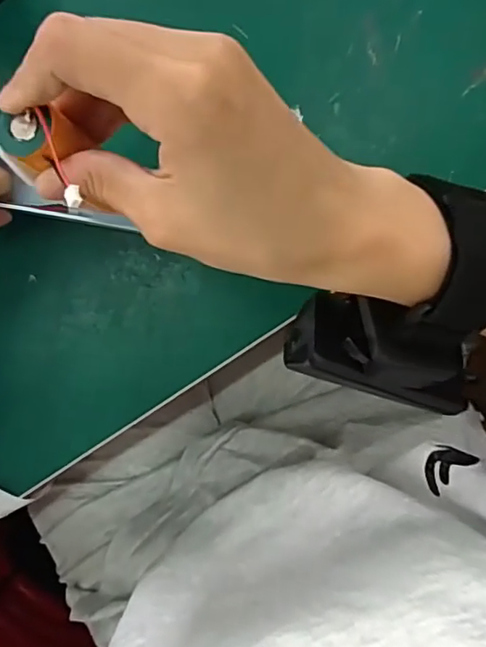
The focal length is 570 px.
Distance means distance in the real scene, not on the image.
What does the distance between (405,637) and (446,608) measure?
0.017 meters

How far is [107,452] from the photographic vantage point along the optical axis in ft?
1.481

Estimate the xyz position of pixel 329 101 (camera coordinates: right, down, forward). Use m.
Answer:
(0.040, -0.110, 0.272)

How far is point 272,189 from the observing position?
0.527 ft

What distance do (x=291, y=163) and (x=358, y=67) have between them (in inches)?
5.56

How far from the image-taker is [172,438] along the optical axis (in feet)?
1.502

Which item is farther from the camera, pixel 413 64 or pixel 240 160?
pixel 413 64

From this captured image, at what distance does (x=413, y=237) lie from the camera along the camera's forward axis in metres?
0.187

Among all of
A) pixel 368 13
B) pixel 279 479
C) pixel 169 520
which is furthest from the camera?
pixel 169 520

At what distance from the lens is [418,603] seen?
21.5cm

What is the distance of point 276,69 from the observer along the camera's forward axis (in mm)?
270

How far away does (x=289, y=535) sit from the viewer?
1.037 feet

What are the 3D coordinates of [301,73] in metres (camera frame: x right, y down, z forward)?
(0.027, -0.124, 0.271)

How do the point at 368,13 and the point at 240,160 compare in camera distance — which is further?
the point at 368,13

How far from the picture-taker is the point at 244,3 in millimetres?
271

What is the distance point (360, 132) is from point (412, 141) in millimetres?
25

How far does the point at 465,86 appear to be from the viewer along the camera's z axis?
0.273 m

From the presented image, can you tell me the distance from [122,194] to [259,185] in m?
0.047

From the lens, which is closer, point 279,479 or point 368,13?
point 368,13

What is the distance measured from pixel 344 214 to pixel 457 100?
14.2 centimetres

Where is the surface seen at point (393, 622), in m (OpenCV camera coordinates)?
(0.049, 0.100, 0.209)

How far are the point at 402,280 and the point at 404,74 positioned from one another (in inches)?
5.38

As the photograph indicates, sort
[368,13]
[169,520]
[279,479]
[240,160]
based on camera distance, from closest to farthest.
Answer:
[240,160]
[368,13]
[279,479]
[169,520]
